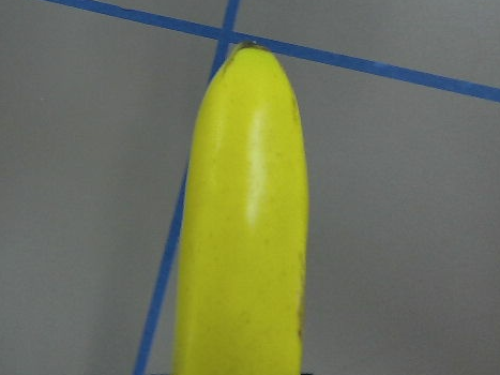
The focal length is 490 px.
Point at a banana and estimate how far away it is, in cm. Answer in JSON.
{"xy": [244, 235], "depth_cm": 13.3}
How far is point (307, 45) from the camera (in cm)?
40.7
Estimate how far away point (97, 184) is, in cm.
44.3
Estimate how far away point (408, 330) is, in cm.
37.4
